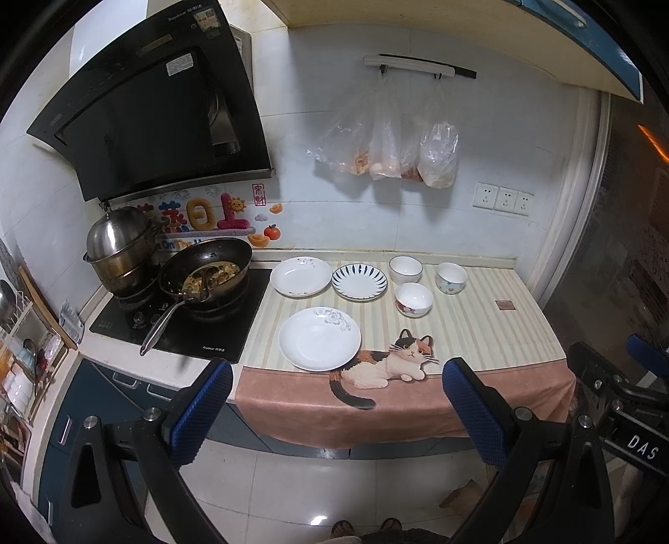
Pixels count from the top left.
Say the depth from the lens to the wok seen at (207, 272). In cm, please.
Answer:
Seen from the camera, the wok seen at (207, 272) lies at a depth of 75 centimetres.
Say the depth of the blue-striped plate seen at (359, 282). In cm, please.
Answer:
Seen from the camera, the blue-striped plate seen at (359, 282) lies at a depth of 84 centimetres.
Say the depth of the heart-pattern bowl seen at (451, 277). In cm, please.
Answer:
Seen from the camera, the heart-pattern bowl seen at (451, 277) lies at a depth of 81 centimetres.
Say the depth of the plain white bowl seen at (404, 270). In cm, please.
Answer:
Seen from the camera, the plain white bowl seen at (404, 270) lies at a depth of 83 centimetres.
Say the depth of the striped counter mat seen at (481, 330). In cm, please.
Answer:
Seen from the camera, the striped counter mat seen at (481, 330) lies at a depth of 66 centimetres.
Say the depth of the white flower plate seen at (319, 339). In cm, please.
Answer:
Seen from the camera, the white flower plate seen at (319, 339) lies at a depth of 66 centimetres.
